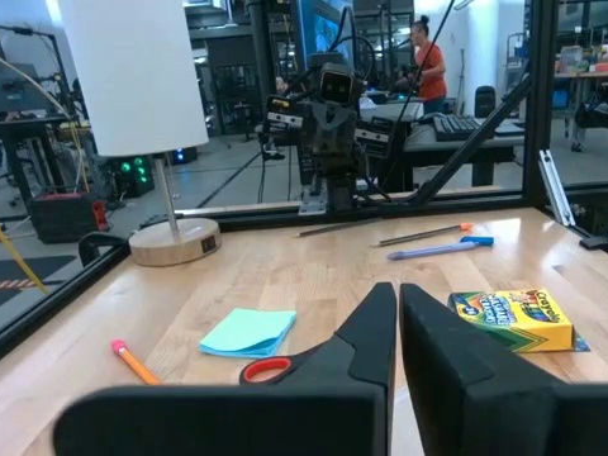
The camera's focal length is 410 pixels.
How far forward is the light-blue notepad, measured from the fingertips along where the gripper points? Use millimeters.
Around 258 millimetres
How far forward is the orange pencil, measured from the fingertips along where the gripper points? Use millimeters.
Around 250 millimetres
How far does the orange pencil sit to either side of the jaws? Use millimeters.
Left by 254 millimetres
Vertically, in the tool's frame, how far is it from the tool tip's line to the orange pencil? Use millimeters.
Down by 194 millimetres
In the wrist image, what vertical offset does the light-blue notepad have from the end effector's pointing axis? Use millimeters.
Down by 186 millimetres
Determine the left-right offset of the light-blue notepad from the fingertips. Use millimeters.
Left by 127 millimetres
